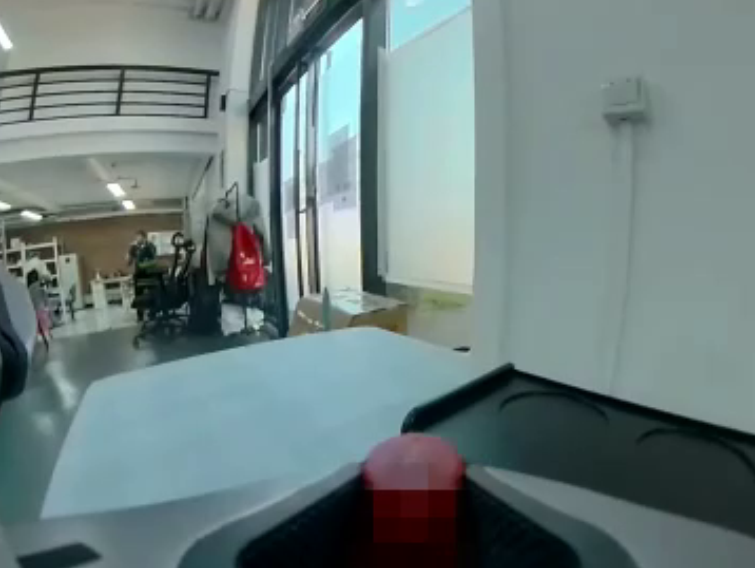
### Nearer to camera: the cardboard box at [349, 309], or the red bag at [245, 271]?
The cardboard box.

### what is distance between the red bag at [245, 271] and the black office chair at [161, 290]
About 205.7cm.

